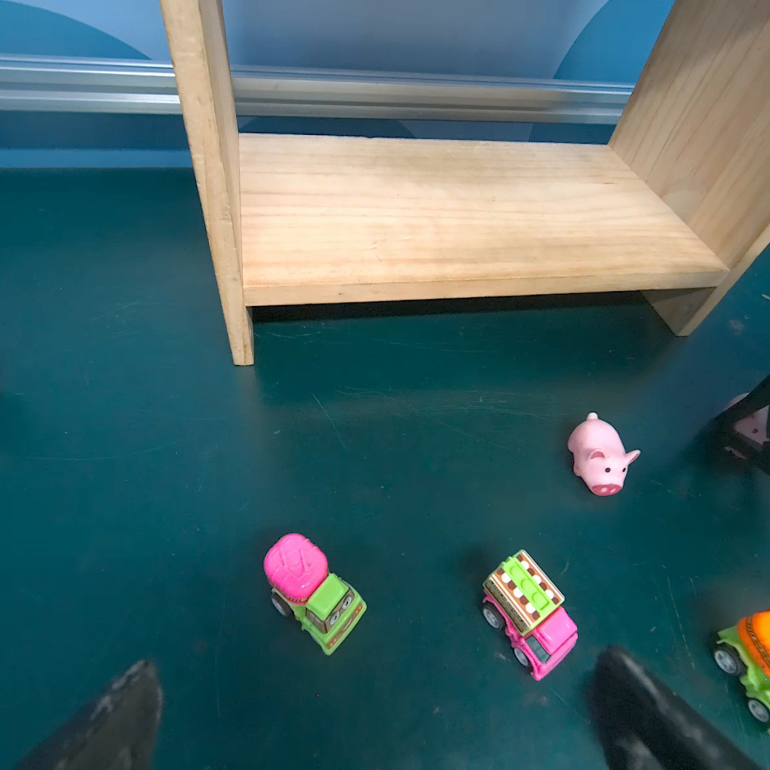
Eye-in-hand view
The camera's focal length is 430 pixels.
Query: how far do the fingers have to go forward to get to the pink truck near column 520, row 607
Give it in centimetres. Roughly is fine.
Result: 9 centimetres.
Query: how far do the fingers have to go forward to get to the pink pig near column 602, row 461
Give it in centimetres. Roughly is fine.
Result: 17 centimetres.
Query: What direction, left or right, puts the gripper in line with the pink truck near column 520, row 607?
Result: Right.
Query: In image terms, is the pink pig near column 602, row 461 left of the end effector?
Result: No.
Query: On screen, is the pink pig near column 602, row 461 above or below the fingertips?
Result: Above.
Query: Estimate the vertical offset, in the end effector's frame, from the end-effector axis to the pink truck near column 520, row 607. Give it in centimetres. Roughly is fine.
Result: 8 centimetres down.
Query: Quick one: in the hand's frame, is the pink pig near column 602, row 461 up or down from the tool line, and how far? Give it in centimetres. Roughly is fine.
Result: 5 centimetres down.
